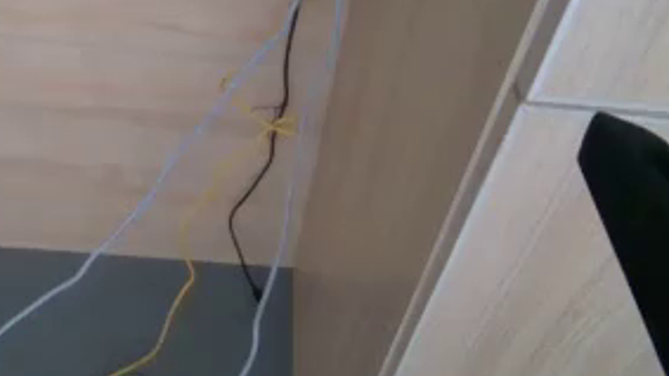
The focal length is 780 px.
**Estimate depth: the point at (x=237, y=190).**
The camera is 1.140m from the point at (x=237, y=190).

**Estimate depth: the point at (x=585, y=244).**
The camera is 0.467m from the point at (x=585, y=244).

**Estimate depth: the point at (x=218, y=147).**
The camera is 1.078m from the point at (x=218, y=147).

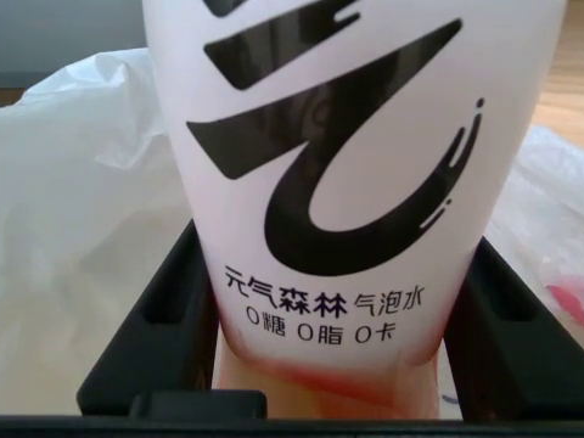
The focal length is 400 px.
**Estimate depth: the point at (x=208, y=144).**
The camera is 0.062m from the point at (x=208, y=144).

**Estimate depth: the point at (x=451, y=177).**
The camera is 0.060m from the point at (x=451, y=177).

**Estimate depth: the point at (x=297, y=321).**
The camera is 0.077m from the point at (x=297, y=321).

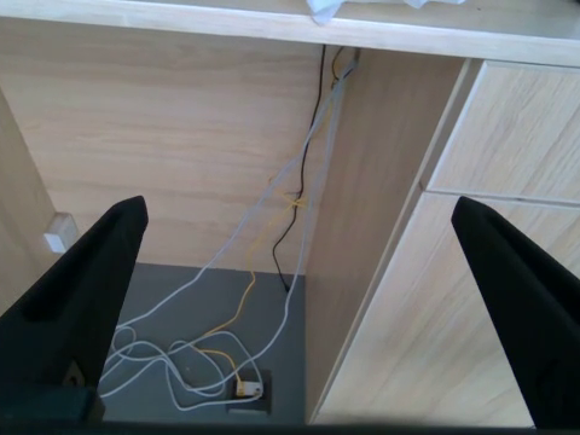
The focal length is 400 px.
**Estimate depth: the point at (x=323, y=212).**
The camera is 0.989m from the point at (x=323, y=212).

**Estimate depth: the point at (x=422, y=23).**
The camera is 0.274m from the point at (x=422, y=23).

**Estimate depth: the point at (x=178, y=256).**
The camera is 1.236m from the point at (x=178, y=256).

